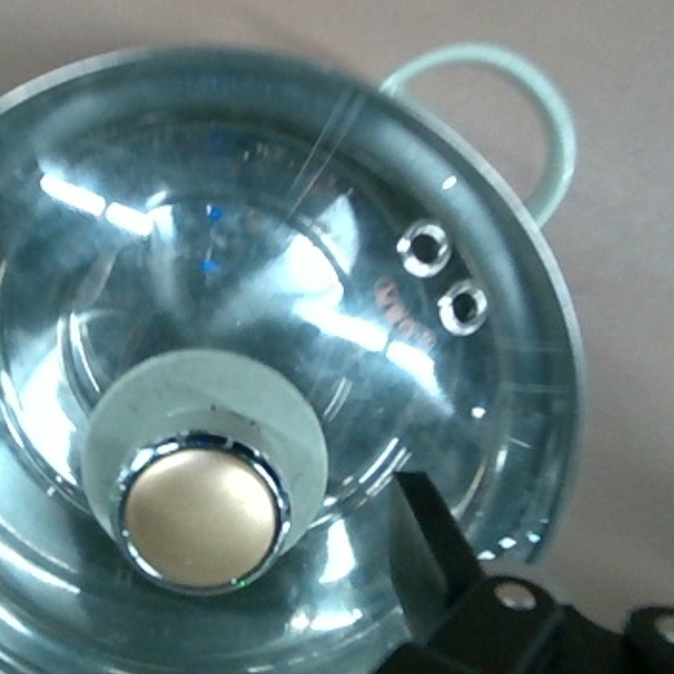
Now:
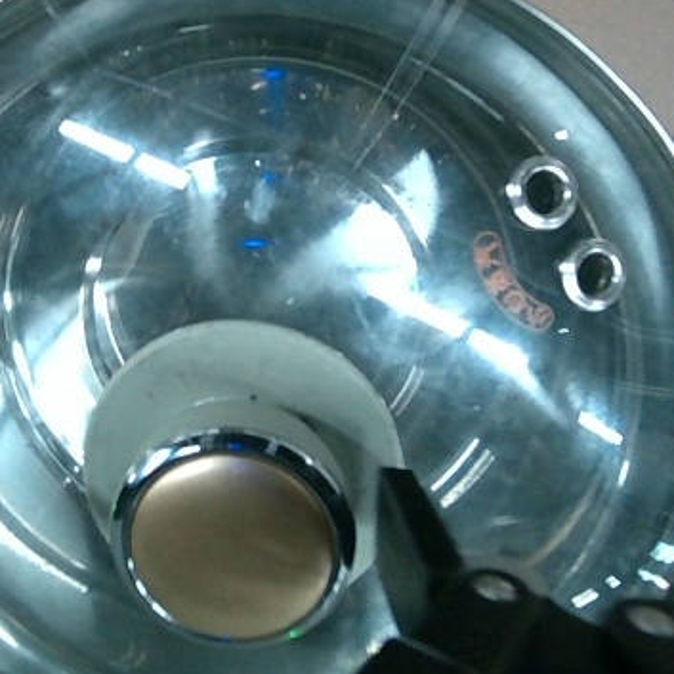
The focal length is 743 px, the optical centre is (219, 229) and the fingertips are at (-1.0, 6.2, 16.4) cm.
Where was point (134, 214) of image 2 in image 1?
[103, 256]
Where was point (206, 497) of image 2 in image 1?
[181, 483]
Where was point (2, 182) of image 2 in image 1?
[0, 233]
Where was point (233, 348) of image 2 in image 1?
[198, 370]
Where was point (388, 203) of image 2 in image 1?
[317, 242]
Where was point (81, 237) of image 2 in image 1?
[59, 277]
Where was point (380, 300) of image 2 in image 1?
[313, 324]
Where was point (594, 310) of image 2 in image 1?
[466, 333]
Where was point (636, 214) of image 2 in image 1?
[500, 258]
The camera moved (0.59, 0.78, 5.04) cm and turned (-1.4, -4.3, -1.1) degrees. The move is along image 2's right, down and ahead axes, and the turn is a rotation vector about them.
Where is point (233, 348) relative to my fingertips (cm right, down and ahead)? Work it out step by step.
In image 1: (198, 370)
Lens distortion: small
With the camera's turn undone = (198, 370) rotated by (1.4, 4.3, 1.1) degrees = (251, 351)
Disparity in x = 251 − 233 = 18 px
Pixels from centre = 251 − 219 = 32 px
Depth = (focal length × move right − pixels from centre × move ahead) ÷ disparity = (743 × 0.59 − 32 × 5.04) ÷ 18 = (438.37 − 161.28) ÷ 18 = 277.09 ÷ 18 = 15.4 cm
Right of the camera = (x − centre x) × depth ÷ focal length = (233 − 219) × 15.4 ÷ 743 = 0.3 cm
Down from the camera = (y − centre y) × depth ÷ focal length = (348 − 229) × 15.4 ÷ 743 = 2.5 cm
Offset = (right, down, depth) − fingertips = (0.3, 2.5, 15.4) − (-1.0, 6.2, 16.4) = (1.3, -3.7, -1.0) cm
If I closed now, would that point be between the fingertips? no
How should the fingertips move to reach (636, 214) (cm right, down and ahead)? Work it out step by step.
In image 1: (500, 258)
Lens distortion: small
With the camera's turn undone = (500, 258) rotated by (1.4, 4.3, 1.1) degrees = (565, 247)
Disparity in x = 565 − 636 = -71 px
Pixels from centre = 565 − 219 = 346 px
Depth = (focal length × move right − pixels from centre × move ahead) ÷ disparity = (743 × 0.59 − 346 × 5.04) ÷ (-71) = (438.37 − 1743.84) ÷ (-71) = -1305.47 ÷ (-71) = 18.4 cm
Right of the camera = (x − centre x) × depth ÷ focal length = (636 − 219) × 18.4 ÷ 743 = 10.3 cm
Down from the camera = (y − centre y) × depth ÷ focal length = (214 − 229) × 18.4 ÷ 743 = -0.4 cm
Offset = (right, down, depth) − fingertips = (10.3, -0.4, 18.4) − (-1.0, 6.2, 16.4) = (11.3, -6.6, 2.0) cm
If I closed now, would that point be between the fingertips? no
